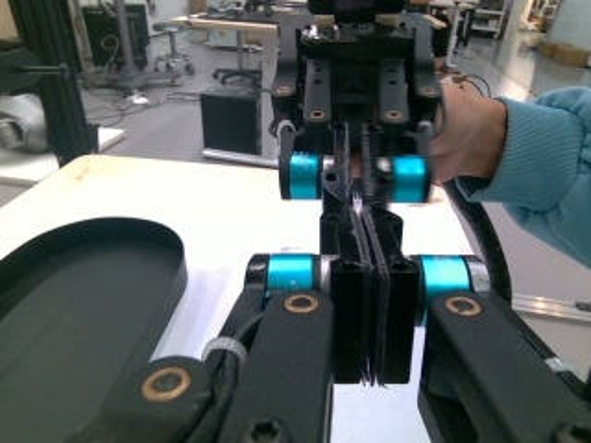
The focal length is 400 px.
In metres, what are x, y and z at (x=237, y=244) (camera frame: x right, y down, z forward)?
(-0.063, 0.025, 0.444)

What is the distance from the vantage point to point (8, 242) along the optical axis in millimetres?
435

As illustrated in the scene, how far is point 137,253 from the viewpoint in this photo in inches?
16.61

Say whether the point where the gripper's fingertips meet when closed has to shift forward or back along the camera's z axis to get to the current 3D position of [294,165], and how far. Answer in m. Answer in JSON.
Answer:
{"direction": "forward", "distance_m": 0.027}

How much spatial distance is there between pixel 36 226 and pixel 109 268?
0.421ft

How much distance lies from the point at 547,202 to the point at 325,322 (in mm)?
225

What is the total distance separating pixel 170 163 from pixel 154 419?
0.604 meters

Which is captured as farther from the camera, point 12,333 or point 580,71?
point 580,71

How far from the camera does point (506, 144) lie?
22.3 cm

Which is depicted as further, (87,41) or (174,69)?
(174,69)

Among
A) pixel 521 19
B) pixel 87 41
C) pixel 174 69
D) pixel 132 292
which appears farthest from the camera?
pixel 521 19

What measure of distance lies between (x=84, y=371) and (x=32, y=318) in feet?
0.267

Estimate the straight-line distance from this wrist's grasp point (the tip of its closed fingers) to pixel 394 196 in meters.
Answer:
0.029

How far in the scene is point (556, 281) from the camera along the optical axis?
5.008ft

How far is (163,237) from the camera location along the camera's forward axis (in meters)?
0.422

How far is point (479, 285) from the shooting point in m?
0.082

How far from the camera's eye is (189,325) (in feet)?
1.123

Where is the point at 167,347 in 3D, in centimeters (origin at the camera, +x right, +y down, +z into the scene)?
(-10.1, 10.0, 32.2)

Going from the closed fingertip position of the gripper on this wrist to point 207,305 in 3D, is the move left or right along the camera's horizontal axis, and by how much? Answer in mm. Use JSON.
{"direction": "left", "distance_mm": 94}

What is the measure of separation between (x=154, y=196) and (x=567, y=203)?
45.4 cm

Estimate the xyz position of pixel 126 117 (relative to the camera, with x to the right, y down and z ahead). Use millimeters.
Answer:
(-1114, -691, 2712)

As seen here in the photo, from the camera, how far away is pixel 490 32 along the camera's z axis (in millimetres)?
4363

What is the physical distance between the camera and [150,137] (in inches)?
96.41

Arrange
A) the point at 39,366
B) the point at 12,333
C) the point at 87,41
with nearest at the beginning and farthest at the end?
the point at 39,366 → the point at 12,333 → the point at 87,41

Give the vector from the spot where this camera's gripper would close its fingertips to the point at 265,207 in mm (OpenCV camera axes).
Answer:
(-54, -25, 402)

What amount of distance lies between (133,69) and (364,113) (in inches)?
140.90

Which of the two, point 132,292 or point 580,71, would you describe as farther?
point 580,71
